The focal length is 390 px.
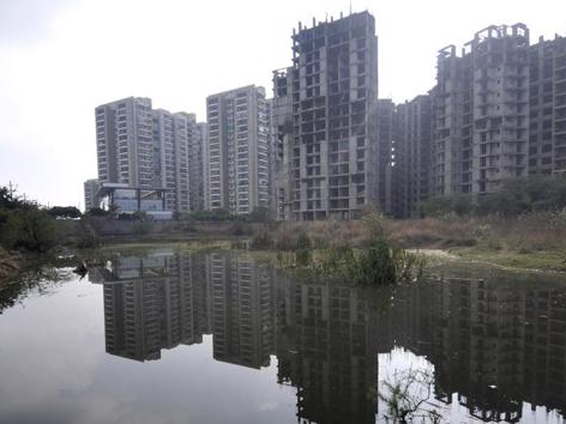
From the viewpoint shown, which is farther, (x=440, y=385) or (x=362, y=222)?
(x=362, y=222)

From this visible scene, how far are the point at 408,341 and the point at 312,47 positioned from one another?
64026 millimetres

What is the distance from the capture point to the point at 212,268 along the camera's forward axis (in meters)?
18.1

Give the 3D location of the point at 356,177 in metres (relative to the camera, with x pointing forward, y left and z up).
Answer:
(58.78, -10.95, 5.09)

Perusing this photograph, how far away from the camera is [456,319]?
27.0 feet

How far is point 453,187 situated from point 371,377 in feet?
198

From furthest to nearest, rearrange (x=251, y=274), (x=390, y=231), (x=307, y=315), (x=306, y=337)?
(x=390, y=231) → (x=251, y=274) → (x=307, y=315) → (x=306, y=337)

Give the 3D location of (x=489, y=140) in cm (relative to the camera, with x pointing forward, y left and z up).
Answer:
(5587, -2895, 1000)

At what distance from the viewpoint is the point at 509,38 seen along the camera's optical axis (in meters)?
56.2

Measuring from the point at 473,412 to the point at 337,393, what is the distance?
1549mm

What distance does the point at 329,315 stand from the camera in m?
8.86

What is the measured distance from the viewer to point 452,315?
27.9ft

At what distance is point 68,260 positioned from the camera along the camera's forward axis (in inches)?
933

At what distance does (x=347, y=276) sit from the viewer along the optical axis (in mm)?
13033

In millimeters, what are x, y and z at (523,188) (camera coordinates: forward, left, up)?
(42248, -25384, 2469)

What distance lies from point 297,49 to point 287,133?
14.2 metres

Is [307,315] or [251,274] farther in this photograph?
[251,274]

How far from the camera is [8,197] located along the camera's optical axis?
1073 inches

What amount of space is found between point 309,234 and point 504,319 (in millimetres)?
20333

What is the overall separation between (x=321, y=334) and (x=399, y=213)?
215 feet

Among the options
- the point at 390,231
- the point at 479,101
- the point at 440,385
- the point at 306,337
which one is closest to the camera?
the point at 440,385

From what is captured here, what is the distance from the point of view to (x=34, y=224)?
86.8ft

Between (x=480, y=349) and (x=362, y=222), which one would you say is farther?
(x=362, y=222)
